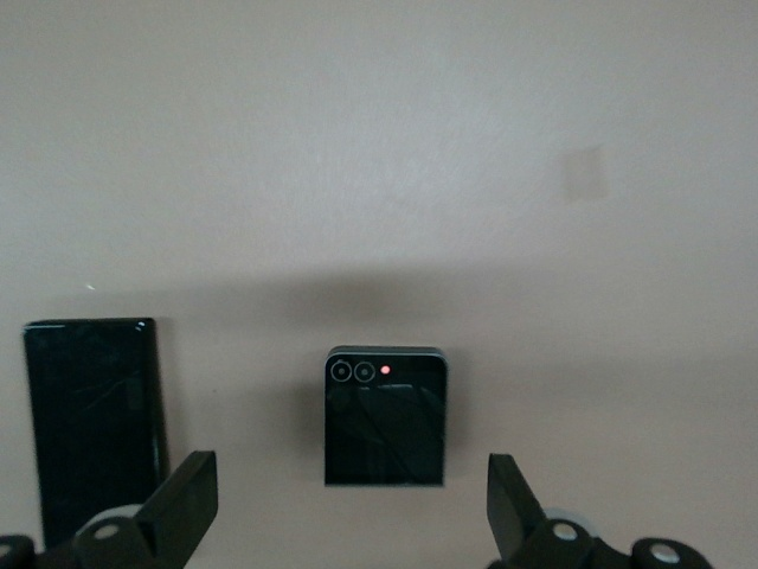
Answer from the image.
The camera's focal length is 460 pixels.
- the longer black slab at (95, 416) ↔ the black phone at (386, 416) distance: 7 inches
- the black phone at (386, 416) span across: 3 inches
- lens-to-longer black slab at (95, 416) distance: 11 inches
